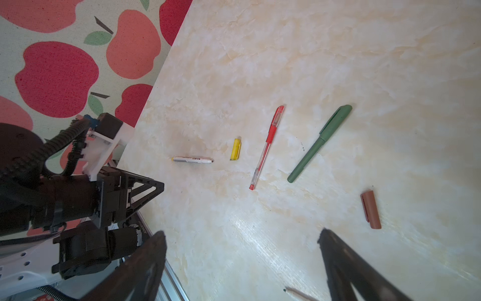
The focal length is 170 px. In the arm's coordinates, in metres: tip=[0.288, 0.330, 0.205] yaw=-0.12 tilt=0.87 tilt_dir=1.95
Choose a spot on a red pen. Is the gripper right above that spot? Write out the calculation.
Red pen: at (267, 147)
Spot straight below the gripper: (304, 213)
Gap right in the picture ≈ -0.055 m
Gap up in the picture ≈ 0.103 m
Picture right, in the arm's axes = (cos(yaw), sin(yaw)) = (cos(-0.12), sin(-0.12)) = (0.993, -0.120)
Picture up, in the arm's axes = (-sin(yaw), cos(yaw)) = (0.120, 0.993)
Move = gap right × picture right + gap up × picture up = -0.055 × (0.993, -0.120) + 0.103 × (0.120, 0.993) = (-0.042, 0.109) m
Goal = tip + move = (0.288, 0.330) + (-0.042, 0.109) = (0.246, 0.439) m
Length of the move = √((-0.042)² + 0.109²) = 0.117 m
Lined up (within 0.02 m)? 0.117 ≥ 0.02, so no
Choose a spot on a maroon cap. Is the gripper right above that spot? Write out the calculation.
Maroon cap: at (371, 209)
Spot straight below the gripper: (304, 213)
Gap right in the picture ≈ 0.083 m
Gap up in the picture ≈ 0.009 m
Picture right, in the arm's axes = (cos(yaw), sin(yaw)) = (cos(-0.12), sin(-0.12)) = (0.993, -0.120)
Picture up, in the arm's axes = (-sin(yaw), cos(yaw)) = (0.120, 0.993)
Move = gap right × picture right + gap up × picture up = 0.083 × (0.993, -0.120) + 0.009 × (0.120, 0.993) = (0.083, -0.001) m
Goal = tip + move = (0.288, 0.330) + (0.083, -0.001) = (0.371, 0.329) m
Length of the move = √(0.083² + (-0.001)²) = 0.083 m
Lined up (within 0.02 m)? 0.083 ≥ 0.02, so no
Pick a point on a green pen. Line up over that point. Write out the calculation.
Green pen: at (318, 144)
Spot straight below the gripper: (304, 213)
Gap right in the picture ≈ 0.031 m
Gap up in the picture ≈ 0.094 m
Picture right, in the arm's axes = (cos(yaw), sin(yaw)) = (cos(-0.12), sin(-0.12)) = (0.993, -0.120)
Picture up, in the arm's axes = (-sin(yaw), cos(yaw)) = (0.120, 0.993)
Move = gap right × picture right + gap up × picture up = 0.031 × (0.993, -0.120) + 0.094 × (0.120, 0.993) = (0.042, 0.090) m
Goal = tip + move = (0.288, 0.330) + (0.042, 0.090) = (0.330, 0.420) m
Length of the move = √(0.042² + 0.090²) = 0.099 m
Lined up to begin with (within 0.02 m)? 0.099 ≥ 0.02, so no
